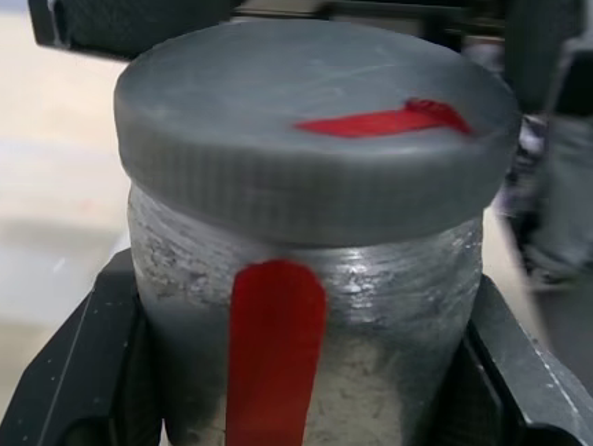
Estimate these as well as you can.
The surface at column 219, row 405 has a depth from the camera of 66 millimeters.
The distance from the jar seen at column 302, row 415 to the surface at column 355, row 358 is 10 millimeters.
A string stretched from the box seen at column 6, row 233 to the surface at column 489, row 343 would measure 277 millimeters.
